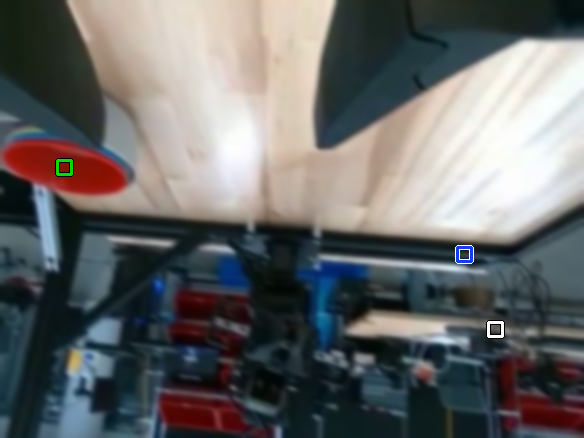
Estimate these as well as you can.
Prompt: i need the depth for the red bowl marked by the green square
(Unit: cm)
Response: 47.4

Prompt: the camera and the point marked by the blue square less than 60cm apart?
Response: no

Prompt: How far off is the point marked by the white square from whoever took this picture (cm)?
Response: 225.8

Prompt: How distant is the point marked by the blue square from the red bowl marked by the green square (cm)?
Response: 63.7

